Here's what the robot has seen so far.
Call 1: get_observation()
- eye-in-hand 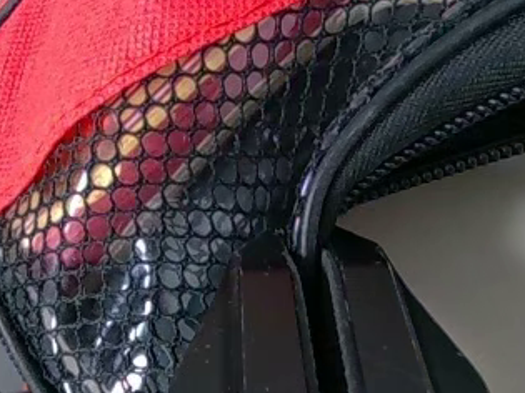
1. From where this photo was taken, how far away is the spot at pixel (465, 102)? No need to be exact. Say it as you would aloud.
Three inches.
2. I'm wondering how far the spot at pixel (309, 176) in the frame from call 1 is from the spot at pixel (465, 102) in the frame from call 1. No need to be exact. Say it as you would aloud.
One inch.
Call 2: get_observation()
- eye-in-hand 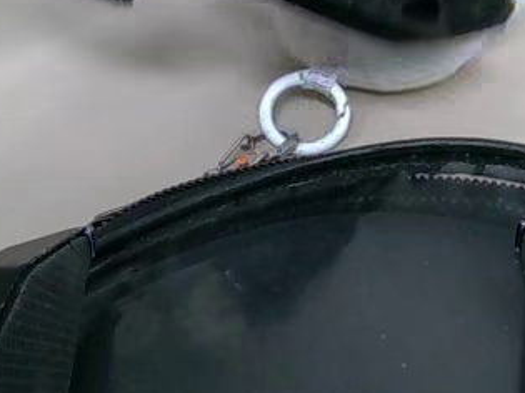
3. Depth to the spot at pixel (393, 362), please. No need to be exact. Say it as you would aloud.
Four inches.
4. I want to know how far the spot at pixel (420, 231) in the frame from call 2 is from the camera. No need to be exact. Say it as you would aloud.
Four inches.
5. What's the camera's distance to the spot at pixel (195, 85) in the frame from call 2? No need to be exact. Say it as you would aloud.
Six inches.
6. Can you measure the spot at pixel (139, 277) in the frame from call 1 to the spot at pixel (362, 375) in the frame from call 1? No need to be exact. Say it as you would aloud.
Two inches.
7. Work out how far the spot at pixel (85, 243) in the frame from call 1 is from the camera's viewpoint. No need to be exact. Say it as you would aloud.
Four inches.
